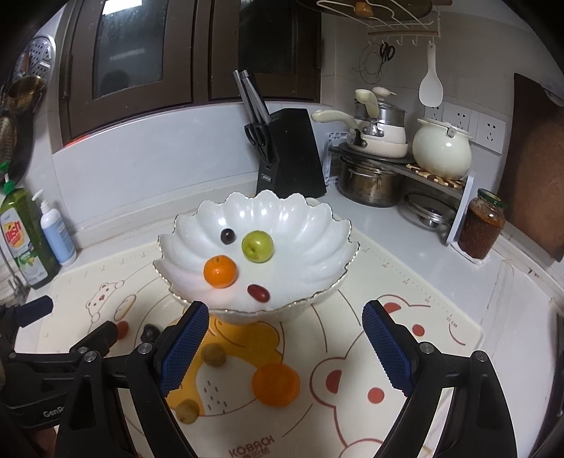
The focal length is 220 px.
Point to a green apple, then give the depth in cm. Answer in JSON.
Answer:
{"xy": [257, 246], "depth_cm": 31.4}

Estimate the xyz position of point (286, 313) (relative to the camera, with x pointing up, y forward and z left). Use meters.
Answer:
(-0.069, 0.204, -0.002)

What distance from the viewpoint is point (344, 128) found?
1.853 ft

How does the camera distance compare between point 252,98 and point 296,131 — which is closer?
point 252,98

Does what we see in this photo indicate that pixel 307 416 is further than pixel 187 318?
Yes

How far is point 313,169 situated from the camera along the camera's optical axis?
0.506 meters

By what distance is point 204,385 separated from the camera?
184mm

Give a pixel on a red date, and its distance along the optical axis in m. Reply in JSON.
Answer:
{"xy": [258, 293], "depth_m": 0.269}

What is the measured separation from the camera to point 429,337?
0.734 feet

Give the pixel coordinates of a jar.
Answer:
[481, 229]

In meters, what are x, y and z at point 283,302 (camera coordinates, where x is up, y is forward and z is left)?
(-0.077, 0.271, 0.002)

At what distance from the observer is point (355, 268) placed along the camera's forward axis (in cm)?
34.4

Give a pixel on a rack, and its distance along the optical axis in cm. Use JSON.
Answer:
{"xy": [431, 181], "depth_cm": 37.1}

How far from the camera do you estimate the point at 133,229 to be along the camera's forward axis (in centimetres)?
43.0

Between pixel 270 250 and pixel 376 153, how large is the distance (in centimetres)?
37.2

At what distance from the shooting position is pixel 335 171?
623mm

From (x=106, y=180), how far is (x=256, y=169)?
0.391 meters

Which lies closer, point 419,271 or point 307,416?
point 307,416

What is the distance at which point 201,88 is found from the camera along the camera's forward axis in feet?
1.372

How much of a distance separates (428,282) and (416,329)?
0.111m

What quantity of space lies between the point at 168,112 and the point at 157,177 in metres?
0.156

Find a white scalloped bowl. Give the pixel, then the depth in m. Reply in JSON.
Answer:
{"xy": [310, 225], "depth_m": 0.383}
